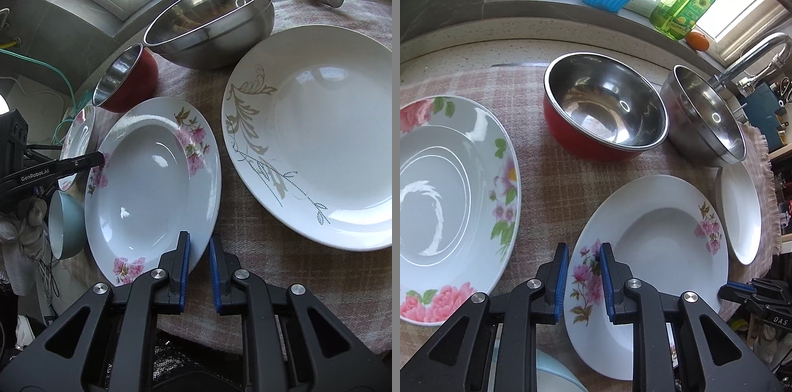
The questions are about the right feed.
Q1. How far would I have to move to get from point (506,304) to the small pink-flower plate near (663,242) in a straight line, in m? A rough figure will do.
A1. 0.15 m.

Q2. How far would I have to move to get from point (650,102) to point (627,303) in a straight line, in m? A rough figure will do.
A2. 0.17 m.

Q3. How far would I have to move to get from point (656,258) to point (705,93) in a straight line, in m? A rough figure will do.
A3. 0.25 m.

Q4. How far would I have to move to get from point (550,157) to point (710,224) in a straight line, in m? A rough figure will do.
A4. 0.18 m.

